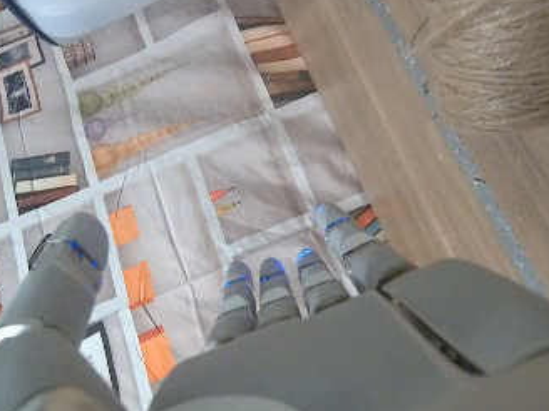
measured depth of pixel <370, 192>: 55 cm
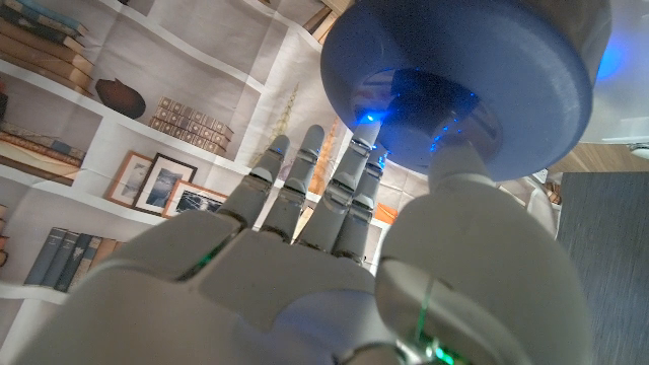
measured depth of pixel <243, 28>: 47 cm
